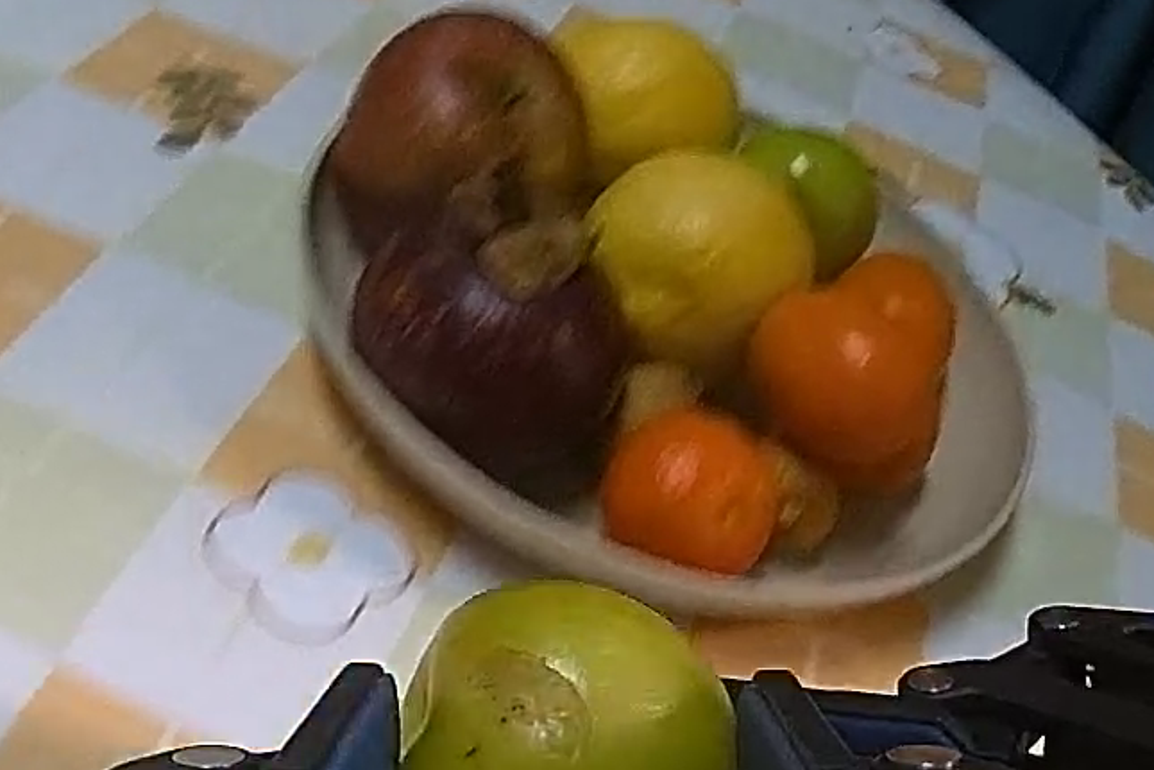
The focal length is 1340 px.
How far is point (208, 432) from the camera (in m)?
0.290
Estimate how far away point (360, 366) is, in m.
0.280
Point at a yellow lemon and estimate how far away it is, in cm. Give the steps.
Pixel: (700, 242)
Edges: (618, 179), (761, 313)
Size in the image = √((761 − 618)² + (313 − 179)²) = 196 px
Physical size ≈ 4.6 cm
Distance = focal length × physical size ÷ size in the image = 1340 × 4.6 ÷ 196 = 31.4 cm
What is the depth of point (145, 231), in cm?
33.0
